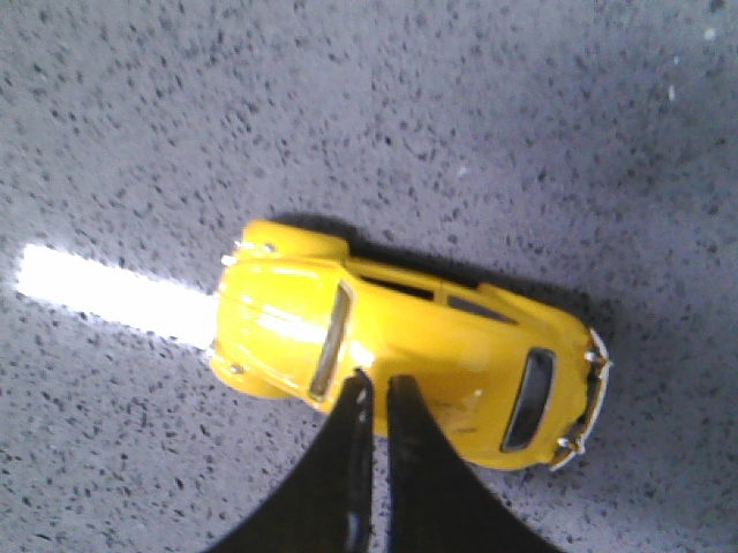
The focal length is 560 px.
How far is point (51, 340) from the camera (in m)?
0.177
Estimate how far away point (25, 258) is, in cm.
17.7
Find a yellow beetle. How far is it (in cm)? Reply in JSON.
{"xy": [511, 371], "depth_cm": 13.3}
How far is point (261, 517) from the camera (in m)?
0.068
